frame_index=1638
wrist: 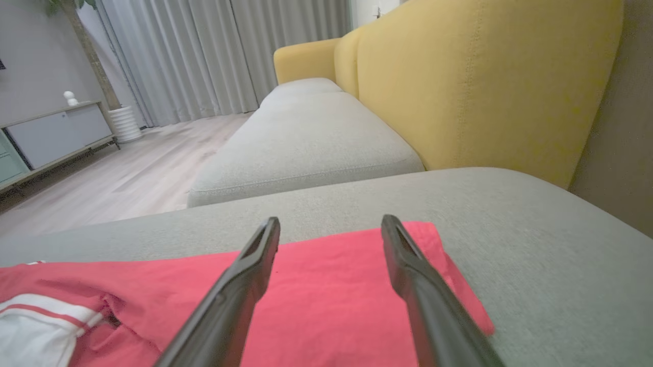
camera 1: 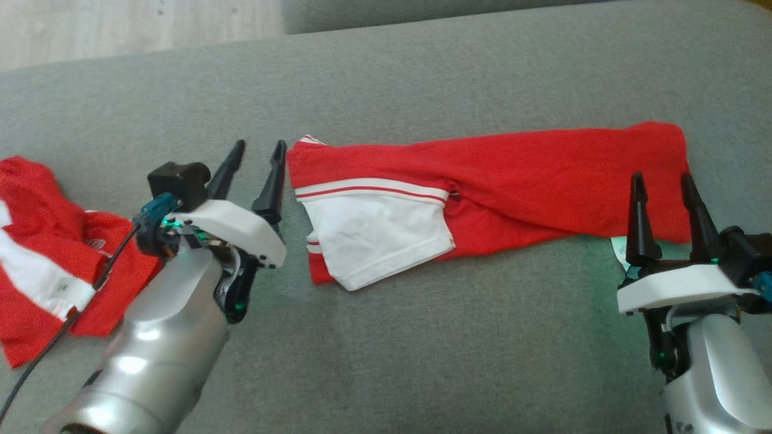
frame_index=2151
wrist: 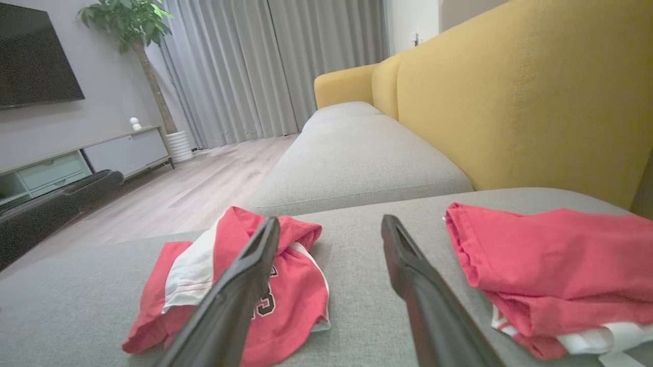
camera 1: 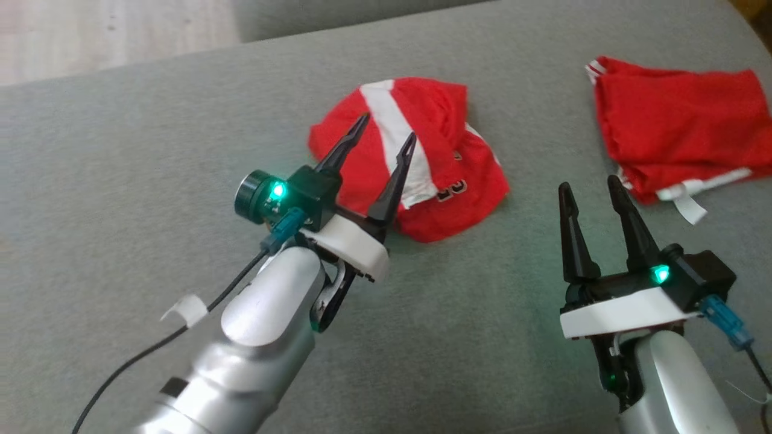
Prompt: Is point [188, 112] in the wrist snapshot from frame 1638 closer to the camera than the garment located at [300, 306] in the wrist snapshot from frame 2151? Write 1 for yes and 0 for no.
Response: 0

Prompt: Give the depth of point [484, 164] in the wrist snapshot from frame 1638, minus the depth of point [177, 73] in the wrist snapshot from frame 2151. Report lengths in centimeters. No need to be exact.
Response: -285 cm

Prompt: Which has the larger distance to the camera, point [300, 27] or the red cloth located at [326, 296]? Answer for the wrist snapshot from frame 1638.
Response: point [300, 27]

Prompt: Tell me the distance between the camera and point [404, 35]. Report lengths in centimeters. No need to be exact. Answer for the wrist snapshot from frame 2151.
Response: 224 cm

